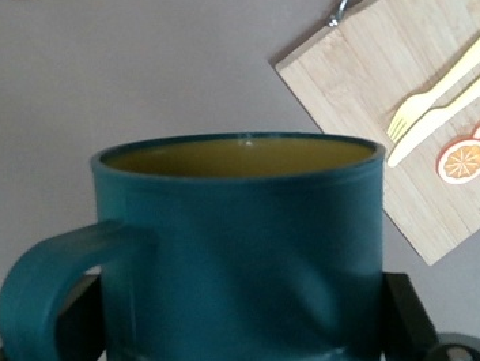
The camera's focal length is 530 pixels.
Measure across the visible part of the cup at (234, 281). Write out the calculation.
Physical span ≈ 8.5 cm
Endpoints: (6, 281), (381, 281)
Apparent span = 381 − 6 = 375 px
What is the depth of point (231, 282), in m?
0.108
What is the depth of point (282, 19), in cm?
46.3
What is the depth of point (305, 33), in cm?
47.4
